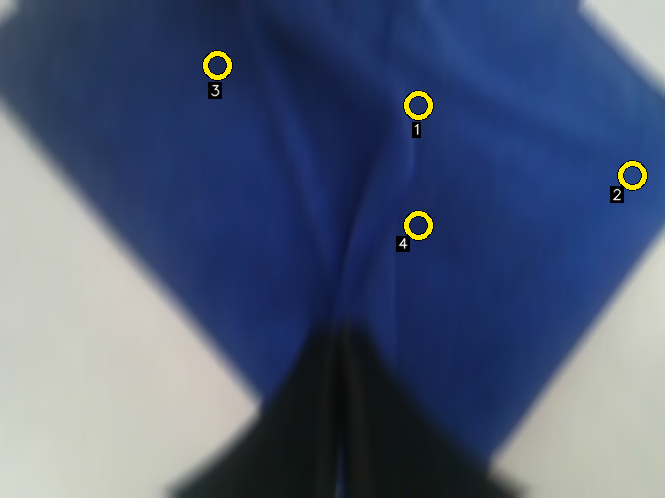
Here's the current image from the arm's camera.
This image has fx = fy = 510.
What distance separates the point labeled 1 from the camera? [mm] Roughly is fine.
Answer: around 270 millimetres
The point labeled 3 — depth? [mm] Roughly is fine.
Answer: around 254 millimetres
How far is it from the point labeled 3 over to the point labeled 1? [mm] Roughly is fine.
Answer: around 104 millimetres
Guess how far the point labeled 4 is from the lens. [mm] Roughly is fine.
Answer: around 255 millimetres
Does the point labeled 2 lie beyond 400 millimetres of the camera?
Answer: no
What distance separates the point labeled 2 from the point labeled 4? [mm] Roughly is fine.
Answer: around 128 millimetres
